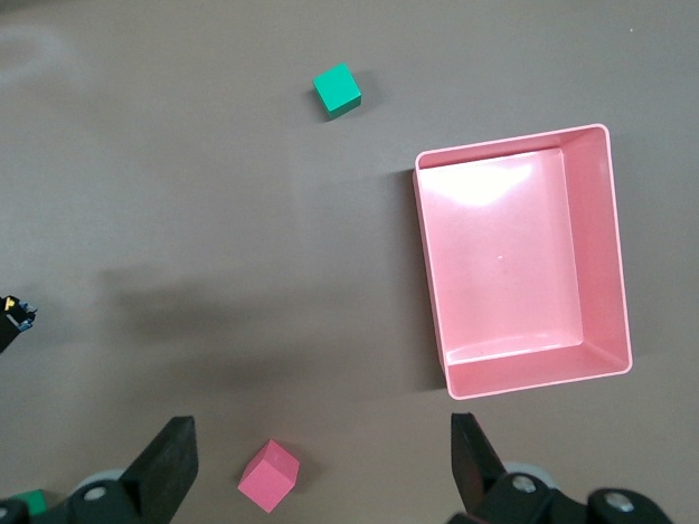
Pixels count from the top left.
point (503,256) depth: 640 mm
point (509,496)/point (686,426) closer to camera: Point (509,496)
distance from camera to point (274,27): 612 mm
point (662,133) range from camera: 620 mm
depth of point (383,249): 643 mm
